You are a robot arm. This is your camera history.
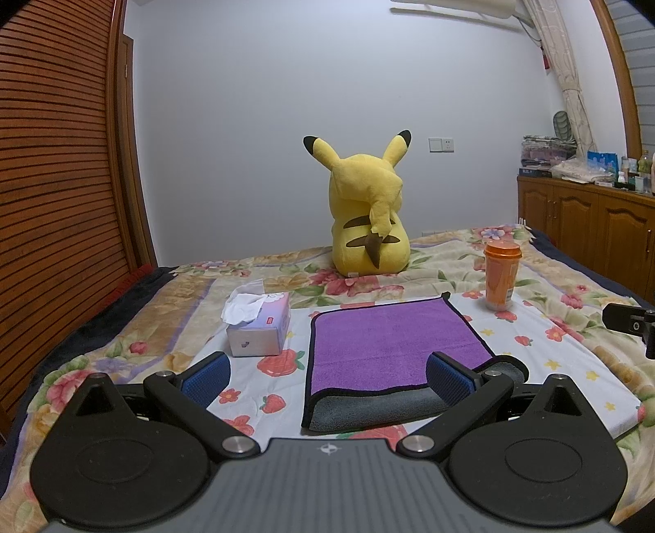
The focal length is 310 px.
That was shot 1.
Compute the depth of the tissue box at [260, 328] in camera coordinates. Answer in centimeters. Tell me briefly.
The depth is 50 cm.
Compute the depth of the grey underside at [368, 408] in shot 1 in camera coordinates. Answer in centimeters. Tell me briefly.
The grey underside at [368, 408] in shot 1 sits about 35 cm away.
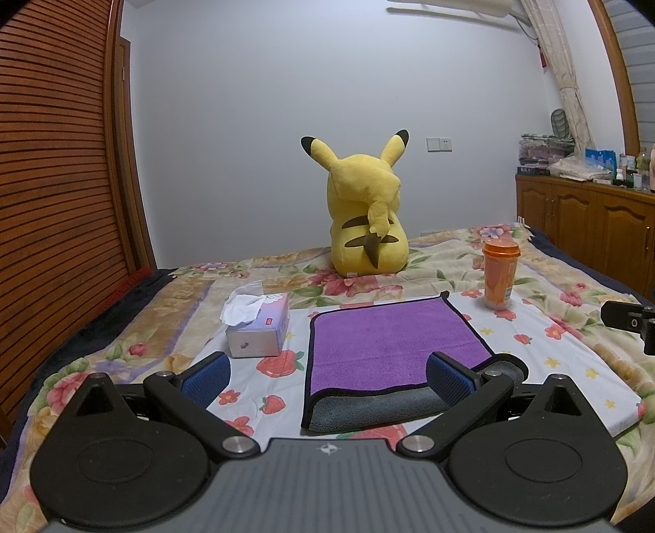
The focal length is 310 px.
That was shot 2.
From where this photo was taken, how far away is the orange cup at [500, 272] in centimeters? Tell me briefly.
Maybe 54 cm.
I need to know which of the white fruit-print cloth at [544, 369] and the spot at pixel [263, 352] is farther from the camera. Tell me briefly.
The spot at pixel [263, 352], it's more distant.
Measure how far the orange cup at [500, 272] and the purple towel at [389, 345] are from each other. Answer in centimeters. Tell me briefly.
About 27 cm.
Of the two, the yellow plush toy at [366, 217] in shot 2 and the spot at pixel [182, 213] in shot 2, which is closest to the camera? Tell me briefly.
The yellow plush toy at [366, 217] in shot 2, by the look of it.
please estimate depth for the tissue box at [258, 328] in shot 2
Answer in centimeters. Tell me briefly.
Maybe 50 cm.
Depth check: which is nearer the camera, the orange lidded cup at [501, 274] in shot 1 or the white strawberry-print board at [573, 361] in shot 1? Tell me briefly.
Looks like the white strawberry-print board.
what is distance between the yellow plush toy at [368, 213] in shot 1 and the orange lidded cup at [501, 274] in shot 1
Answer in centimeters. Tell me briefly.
Somewhere around 43 cm.
